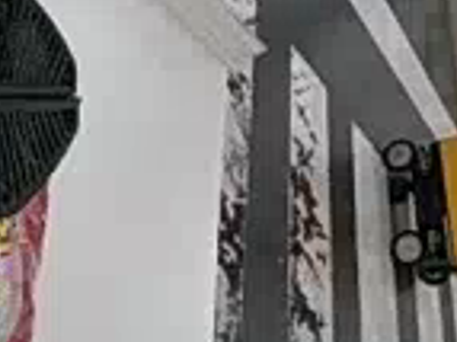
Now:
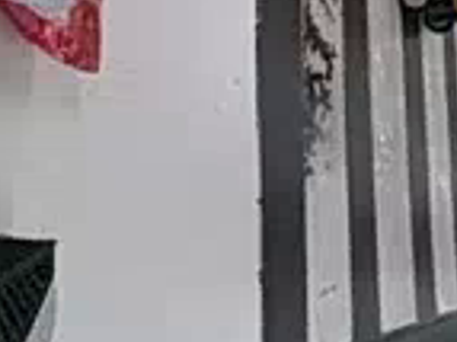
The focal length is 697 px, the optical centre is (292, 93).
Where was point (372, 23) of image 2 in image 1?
[363, 282]
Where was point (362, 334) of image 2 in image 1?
out of view
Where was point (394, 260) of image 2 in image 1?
out of view
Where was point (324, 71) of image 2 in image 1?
out of view
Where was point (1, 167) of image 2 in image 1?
out of view
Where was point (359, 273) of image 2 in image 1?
out of view
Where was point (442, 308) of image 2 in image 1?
out of view
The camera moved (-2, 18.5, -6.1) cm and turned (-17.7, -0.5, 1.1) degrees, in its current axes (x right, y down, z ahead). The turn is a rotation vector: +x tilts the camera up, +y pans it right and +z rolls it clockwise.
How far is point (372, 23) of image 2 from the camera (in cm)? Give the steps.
In image 1: (363, 282)
Lens distortion: small
With the camera's turn undone = (363, 282) rotated by (17.7, 0.5, -1.1) degrees = (368, 61)
Shift in y = 61 - 23 = 38 px
Pixels from centre = 61 - 93 = -32 px
Depth = (focal length * move down - pixels from centre * move ahead) / shift = (697 * 18.5 - (-32) * (-6.1)) / 38 = (12894.5 - 195.2) / 38 = 12699.3 / 38 = 334.2 cm
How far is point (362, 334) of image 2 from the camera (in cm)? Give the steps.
In image 1: out of view, so can't triangulate
Estimated depth ≈ 278.9 cm
